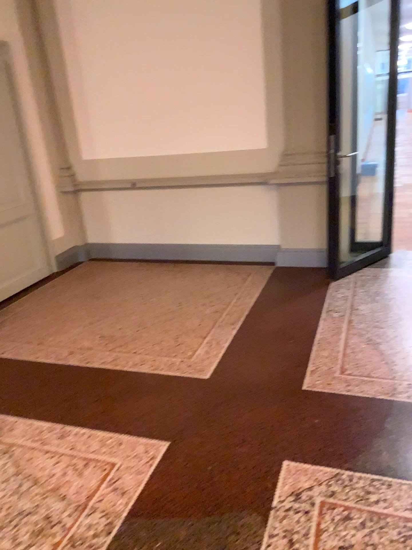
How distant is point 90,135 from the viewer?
481 cm

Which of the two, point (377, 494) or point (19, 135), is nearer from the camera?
point (377, 494)

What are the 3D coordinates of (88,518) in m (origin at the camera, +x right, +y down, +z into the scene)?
(-0.47, 1.00, 1.84)

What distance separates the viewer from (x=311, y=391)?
8.21 feet

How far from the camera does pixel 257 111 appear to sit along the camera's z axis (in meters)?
4.18

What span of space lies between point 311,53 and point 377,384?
9.07ft

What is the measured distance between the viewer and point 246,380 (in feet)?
8.76

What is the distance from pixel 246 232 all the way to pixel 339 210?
3.15ft

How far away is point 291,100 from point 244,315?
1.94 m

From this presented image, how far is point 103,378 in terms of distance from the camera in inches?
112

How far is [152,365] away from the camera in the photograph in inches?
116

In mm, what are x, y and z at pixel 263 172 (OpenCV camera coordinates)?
(556, -917, 4320)

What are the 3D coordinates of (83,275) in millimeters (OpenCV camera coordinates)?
(-1264, 63, 4758)

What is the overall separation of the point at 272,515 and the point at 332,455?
425mm

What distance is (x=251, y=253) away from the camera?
15.1ft

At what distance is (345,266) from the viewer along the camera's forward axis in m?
4.07

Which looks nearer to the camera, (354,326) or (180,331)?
(354,326)

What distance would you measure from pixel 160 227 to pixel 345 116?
2.13 meters

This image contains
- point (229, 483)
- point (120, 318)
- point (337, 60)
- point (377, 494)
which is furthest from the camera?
point (337, 60)

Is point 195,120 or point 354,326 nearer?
point 354,326

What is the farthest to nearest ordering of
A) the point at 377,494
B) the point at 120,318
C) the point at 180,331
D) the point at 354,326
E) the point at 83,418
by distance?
the point at 120,318 → the point at 180,331 → the point at 354,326 → the point at 83,418 → the point at 377,494

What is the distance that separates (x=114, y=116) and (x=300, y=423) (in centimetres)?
362

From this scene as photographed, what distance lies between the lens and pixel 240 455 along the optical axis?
2.09 meters
